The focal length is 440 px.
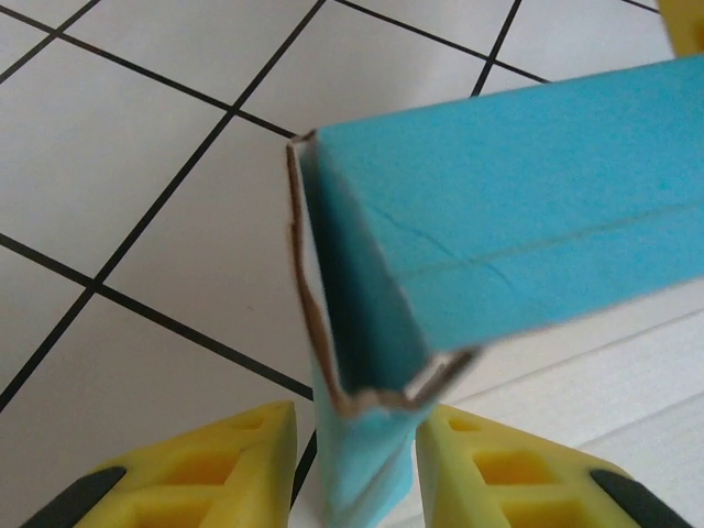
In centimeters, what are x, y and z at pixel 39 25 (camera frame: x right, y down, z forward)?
(-15.4, -12.0, 21.4)

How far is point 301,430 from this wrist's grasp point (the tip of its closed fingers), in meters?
0.063

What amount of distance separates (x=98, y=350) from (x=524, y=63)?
24.8 centimetres

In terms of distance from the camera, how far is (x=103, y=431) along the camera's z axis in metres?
0.143

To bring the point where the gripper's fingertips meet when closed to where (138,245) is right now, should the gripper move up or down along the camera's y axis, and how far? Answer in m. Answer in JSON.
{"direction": "up", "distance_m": 0.042}

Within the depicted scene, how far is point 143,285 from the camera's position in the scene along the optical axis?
16.5cm

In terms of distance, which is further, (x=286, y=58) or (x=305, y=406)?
(x=286, y=58)

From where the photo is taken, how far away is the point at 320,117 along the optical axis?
20.8cm

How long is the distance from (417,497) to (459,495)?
0.093 metres

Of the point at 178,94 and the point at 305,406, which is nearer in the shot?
the point at 305,406

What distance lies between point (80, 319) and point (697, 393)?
0.773ft

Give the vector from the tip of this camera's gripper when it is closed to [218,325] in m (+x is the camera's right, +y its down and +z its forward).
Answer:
(-0.050, -0.012, 0.068)

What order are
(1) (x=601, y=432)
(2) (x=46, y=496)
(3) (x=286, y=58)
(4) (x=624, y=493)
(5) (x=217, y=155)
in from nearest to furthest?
(4) (x=624, y=493)
(2) (x=46, y=496)
(1) (x=601, y=432)
(5) (x=217, y=155)
(3) (x=286, y=58)

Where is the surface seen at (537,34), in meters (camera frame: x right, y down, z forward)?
(0.108, -0.134, 0.249)

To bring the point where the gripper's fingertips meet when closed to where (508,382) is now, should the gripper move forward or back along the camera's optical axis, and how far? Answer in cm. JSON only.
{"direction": "forward", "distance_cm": 6.8}

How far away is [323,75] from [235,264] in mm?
112

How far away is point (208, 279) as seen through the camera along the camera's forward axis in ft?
0.552

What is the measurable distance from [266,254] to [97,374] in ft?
0.241

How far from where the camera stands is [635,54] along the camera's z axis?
250mm

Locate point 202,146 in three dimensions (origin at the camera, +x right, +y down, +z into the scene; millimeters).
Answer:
(-66, -54, 194)

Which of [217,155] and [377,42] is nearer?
[217,155]

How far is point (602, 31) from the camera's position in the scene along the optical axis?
0.841ft

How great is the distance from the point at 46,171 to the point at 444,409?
0.187 m

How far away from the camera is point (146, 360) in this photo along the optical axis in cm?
15.4

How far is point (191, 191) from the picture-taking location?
18.4 centimetres

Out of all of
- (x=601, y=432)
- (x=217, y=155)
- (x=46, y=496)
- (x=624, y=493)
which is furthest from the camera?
(x=217, y=155)

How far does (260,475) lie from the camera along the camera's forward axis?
0.206ft
